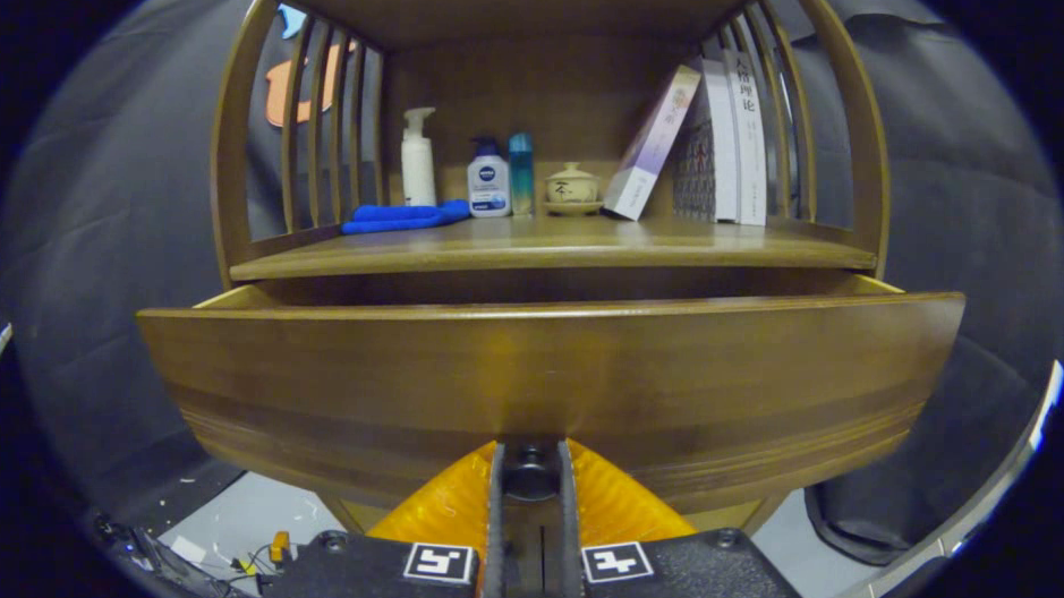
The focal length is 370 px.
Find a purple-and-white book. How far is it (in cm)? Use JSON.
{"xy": [654, 144], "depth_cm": 35.8}
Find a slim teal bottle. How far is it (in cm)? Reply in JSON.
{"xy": [520, 173], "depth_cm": 50.6}
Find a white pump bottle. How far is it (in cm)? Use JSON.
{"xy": [418, 157], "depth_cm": 45.8}
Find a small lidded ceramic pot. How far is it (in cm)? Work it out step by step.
Position in the image: (571, 188)
Opposite edges: (545, 189), (601, 189)
Size in the image = 601 - 545 = 56 px
Real size ~ 7.6 cm
Distance from the camera = focal length * real size / size in the image = 370 * 7.6 / 56 = 50.2 cm
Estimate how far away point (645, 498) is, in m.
0.091
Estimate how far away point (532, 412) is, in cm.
13.2
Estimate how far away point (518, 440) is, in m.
0.136
